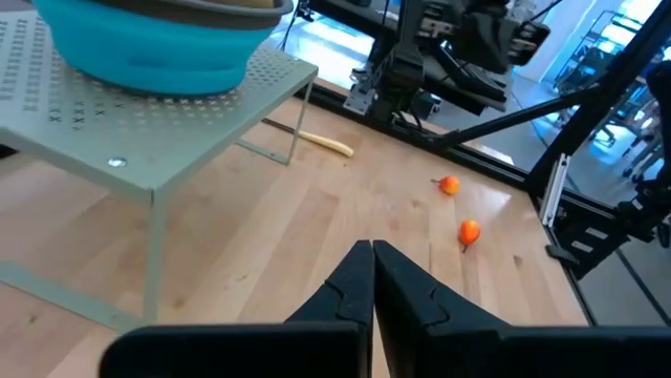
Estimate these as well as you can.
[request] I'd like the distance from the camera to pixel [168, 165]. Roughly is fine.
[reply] Approx. 200 mm
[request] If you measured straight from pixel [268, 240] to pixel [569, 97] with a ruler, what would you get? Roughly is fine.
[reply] Approx. 620 mm
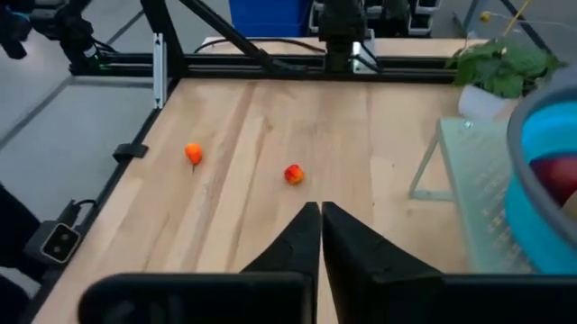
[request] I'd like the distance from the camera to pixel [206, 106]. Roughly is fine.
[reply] Approx. 604 mm
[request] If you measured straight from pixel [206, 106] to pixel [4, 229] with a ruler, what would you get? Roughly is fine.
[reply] Approx. 784 mm
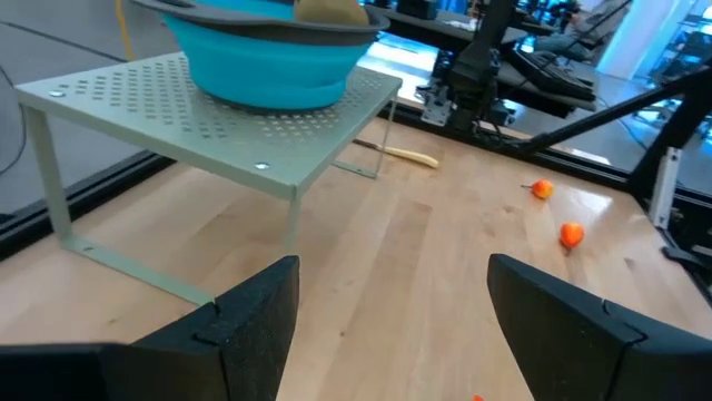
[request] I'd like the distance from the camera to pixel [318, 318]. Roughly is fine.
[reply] Approx. 331 mm
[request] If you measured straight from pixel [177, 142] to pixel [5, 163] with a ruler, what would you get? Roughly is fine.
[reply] Approx. 2131 mm
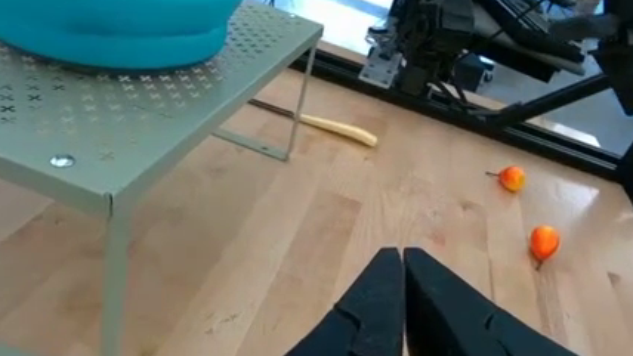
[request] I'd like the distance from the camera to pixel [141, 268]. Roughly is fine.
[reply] Approx. 366 mm
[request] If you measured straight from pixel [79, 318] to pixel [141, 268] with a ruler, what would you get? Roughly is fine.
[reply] Approx. 57 mm
